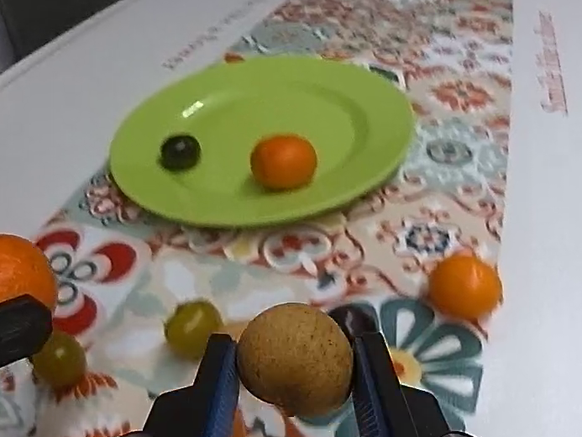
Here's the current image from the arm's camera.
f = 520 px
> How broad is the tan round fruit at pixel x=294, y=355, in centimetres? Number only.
2.5
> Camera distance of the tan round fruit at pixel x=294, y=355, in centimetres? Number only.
10.7
